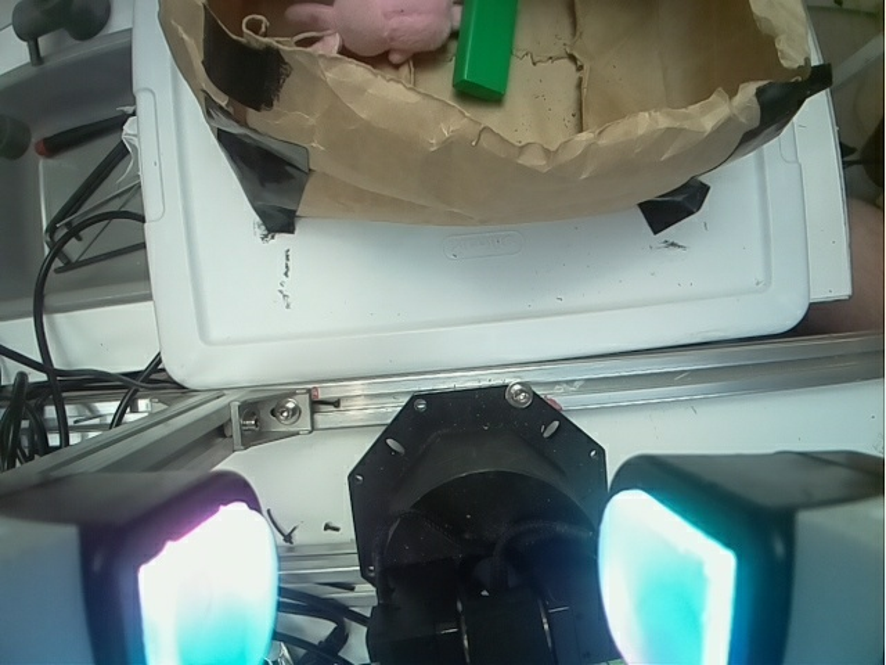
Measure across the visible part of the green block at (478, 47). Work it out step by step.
Actual size: about 3.1 cm
Edges: (458, 45), (513, 52)
Apparent size = sqrt((513 - 458)^2 + (52 - 45)^2) = 55 px
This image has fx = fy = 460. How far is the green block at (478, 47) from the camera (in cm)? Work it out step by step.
Depth = focal length * actual size / apparent size = 460 * 3.1 / 55 = 25.9 cm
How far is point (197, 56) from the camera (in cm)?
16.2
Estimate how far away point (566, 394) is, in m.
0.267
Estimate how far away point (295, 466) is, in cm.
29.4
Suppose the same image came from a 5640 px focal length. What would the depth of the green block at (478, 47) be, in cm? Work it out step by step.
Depth = focal length * actual size / apparent size = 5640 * 3.1 / 55 = 317.9 cm
